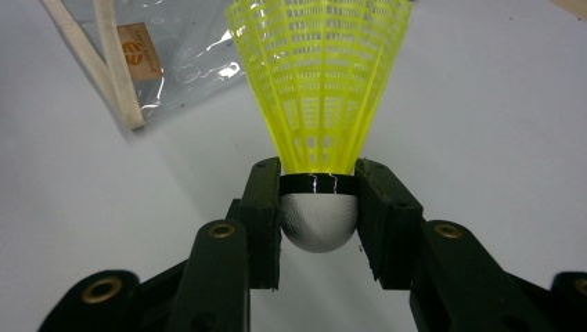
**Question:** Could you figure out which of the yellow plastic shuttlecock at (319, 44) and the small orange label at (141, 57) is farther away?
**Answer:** The small orange label sits farther back.

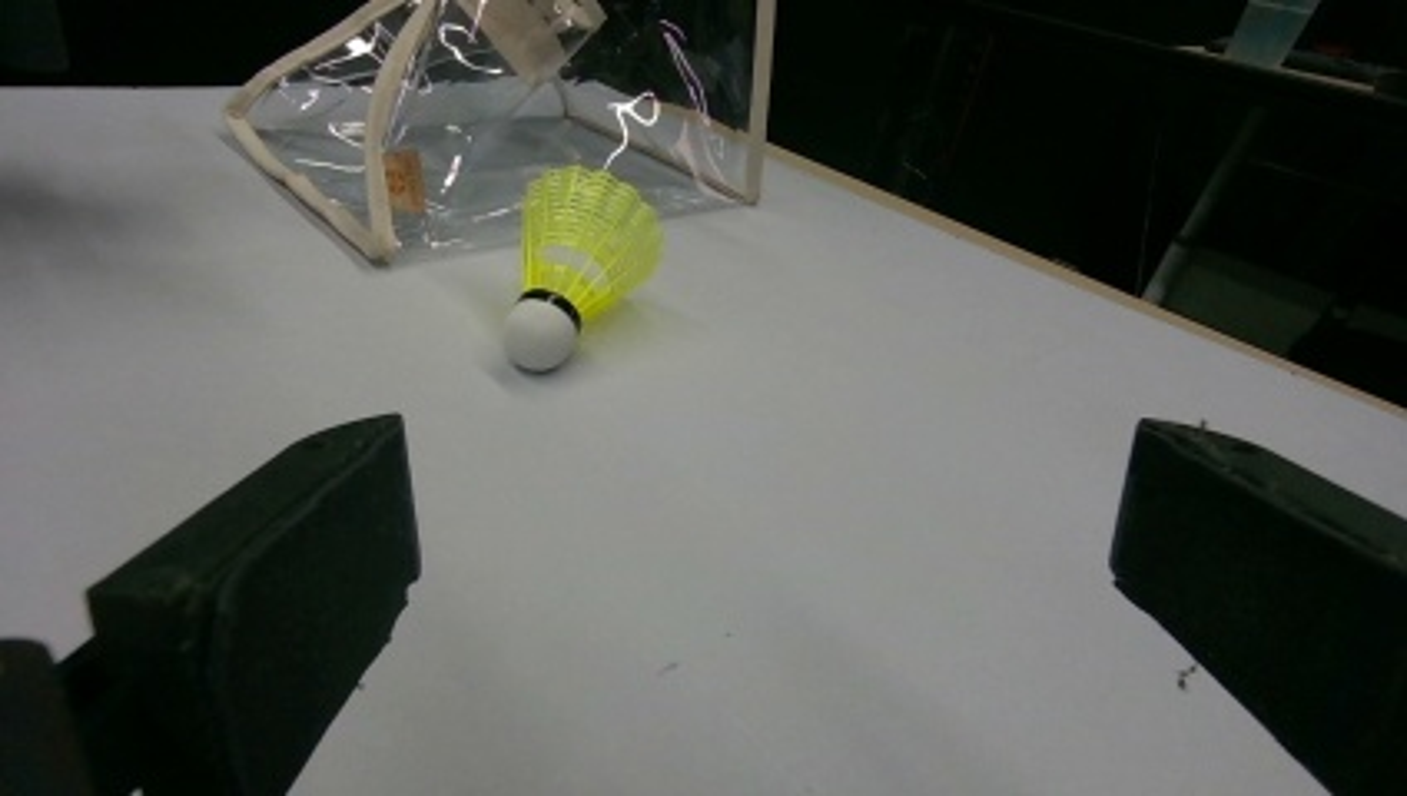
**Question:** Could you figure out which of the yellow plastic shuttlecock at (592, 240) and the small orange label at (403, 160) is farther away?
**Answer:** The small orange label sits farther back.

